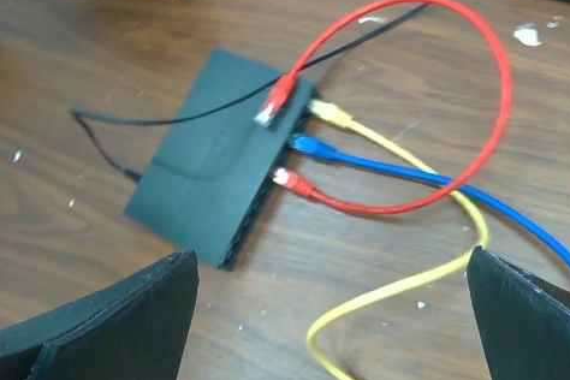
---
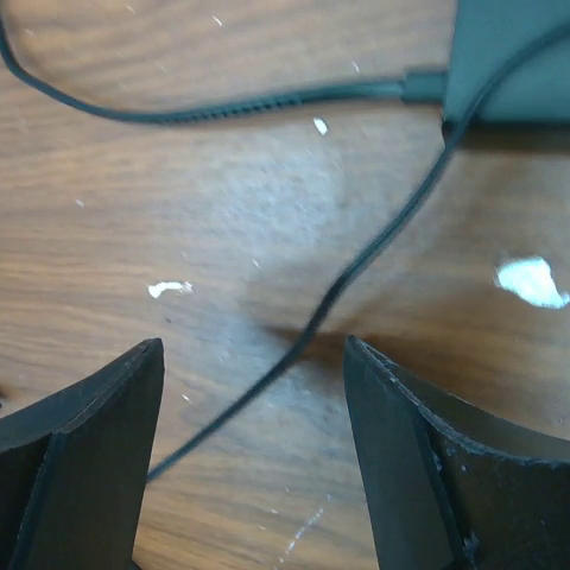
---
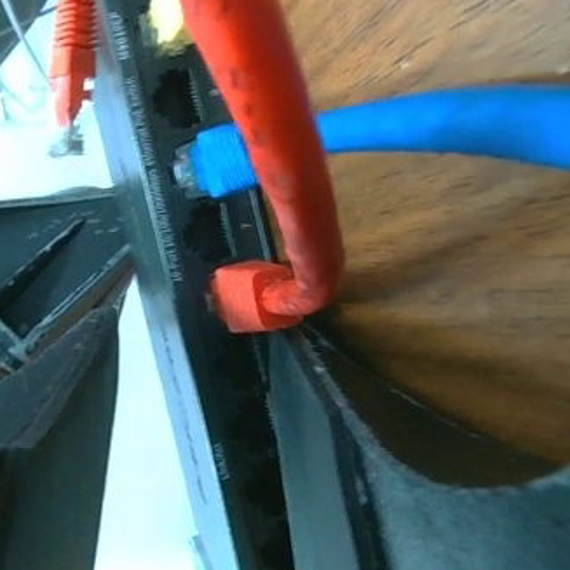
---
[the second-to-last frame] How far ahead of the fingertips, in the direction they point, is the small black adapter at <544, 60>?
around 9 mm
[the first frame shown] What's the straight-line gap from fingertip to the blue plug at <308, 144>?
around 222 mm
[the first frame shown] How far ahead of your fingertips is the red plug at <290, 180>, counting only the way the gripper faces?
around 162 mm
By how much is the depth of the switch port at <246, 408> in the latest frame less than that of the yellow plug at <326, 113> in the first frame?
215 mm
